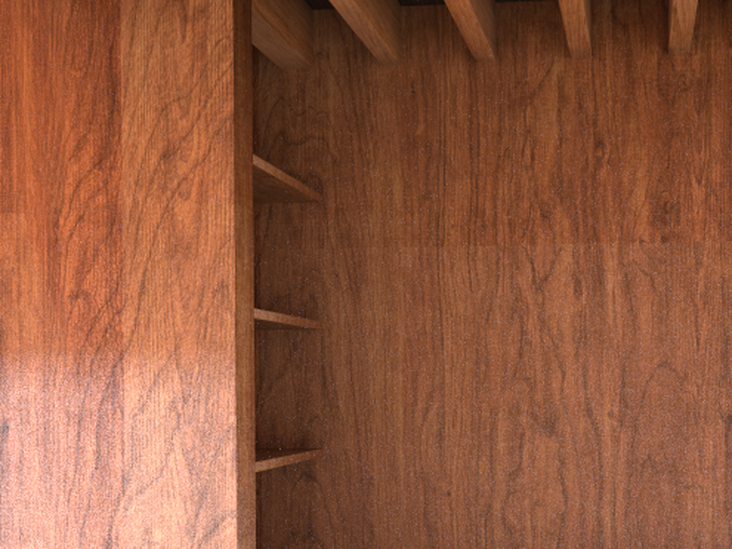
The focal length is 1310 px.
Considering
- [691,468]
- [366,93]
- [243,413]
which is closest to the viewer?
[243,413]

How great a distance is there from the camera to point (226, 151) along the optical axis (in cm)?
315

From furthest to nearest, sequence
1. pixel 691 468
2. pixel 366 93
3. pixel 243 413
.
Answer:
1. pixel 366 93
2. pixel 691 468
3. pixel 243 413

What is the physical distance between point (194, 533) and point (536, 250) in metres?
1.34

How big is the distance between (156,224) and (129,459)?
1.84 feet

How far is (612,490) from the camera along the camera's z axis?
3721mm

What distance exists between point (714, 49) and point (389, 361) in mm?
1305

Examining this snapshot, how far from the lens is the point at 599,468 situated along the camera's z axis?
3.73 m

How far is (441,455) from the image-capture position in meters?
3.83

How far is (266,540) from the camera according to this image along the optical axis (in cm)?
392

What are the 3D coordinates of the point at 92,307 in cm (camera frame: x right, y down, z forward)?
(-65, 8, 319)

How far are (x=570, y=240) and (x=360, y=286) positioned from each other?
64cm

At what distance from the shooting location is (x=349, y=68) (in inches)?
157

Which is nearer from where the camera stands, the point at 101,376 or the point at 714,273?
the point at 101,376

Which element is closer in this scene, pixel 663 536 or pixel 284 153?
pixel 663 536

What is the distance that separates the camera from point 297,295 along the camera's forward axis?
156 inches

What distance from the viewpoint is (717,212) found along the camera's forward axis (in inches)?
147

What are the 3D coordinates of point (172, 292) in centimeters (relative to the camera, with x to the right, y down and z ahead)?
(-45, 4, 315)

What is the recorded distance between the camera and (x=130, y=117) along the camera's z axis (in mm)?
3208

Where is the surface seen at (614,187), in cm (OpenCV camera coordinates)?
(72, -25, 379)

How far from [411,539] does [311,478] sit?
0.35 meters

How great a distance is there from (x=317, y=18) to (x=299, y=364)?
1031mm

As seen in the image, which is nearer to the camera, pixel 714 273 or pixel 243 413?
pixel 243 413
